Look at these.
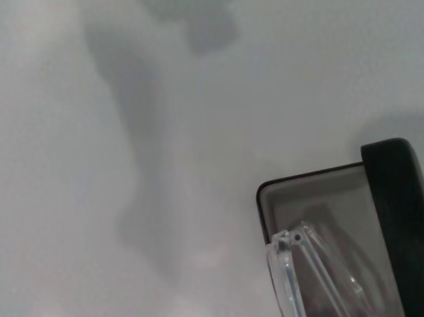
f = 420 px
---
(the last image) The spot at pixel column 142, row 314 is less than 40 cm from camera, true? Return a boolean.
True
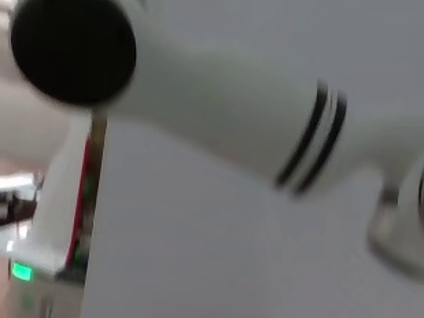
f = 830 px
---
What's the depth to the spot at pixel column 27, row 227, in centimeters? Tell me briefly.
Roughly 184.9 cm.
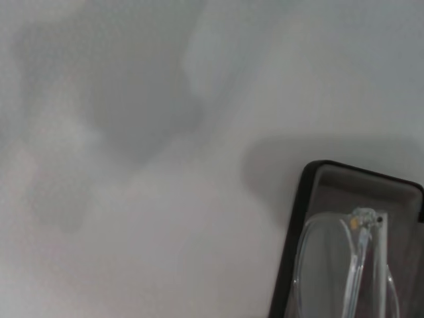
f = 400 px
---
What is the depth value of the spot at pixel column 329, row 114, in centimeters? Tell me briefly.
The depth is 23.3 cm.
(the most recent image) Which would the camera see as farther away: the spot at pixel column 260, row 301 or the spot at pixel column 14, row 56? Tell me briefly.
The spot at pixel column 260, row 301.
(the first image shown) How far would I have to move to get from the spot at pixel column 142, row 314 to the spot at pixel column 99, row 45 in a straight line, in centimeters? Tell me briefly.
Around 16.8 cm.
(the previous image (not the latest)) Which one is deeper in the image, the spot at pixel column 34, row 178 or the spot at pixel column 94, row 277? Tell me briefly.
the spot at pixel column 34, row 178
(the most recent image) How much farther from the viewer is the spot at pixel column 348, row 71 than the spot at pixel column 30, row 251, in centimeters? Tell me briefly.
That's about 3.6 cm.
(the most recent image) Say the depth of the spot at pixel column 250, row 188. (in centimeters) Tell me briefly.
I'd estimate 22.3 cm.
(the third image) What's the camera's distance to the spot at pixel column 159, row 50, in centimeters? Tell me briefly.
Approximately 21.0 cm.
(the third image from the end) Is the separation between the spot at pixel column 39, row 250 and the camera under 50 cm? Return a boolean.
True
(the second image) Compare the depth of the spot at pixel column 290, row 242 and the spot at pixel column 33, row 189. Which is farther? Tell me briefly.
My answer is the spot at pixel column 33, row 189.
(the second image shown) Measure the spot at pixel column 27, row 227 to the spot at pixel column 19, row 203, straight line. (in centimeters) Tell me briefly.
Around 41.3 cm, point to point.
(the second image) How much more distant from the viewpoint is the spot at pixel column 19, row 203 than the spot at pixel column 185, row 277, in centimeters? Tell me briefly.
The spot at pixel column 19, row 203 is 147.7 cm farther back.
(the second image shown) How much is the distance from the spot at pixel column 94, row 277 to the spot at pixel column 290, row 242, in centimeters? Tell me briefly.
Estimated: 19.1 cm.
